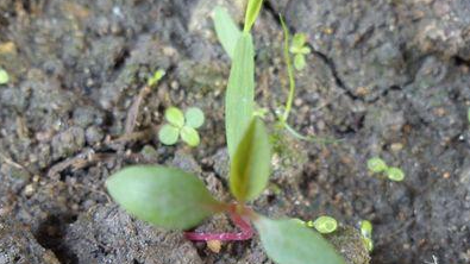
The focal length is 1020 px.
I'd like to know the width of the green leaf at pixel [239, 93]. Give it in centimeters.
0.4 cm
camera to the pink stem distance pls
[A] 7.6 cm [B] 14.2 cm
[B]
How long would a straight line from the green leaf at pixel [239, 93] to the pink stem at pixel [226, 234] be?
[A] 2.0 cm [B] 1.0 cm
[A]
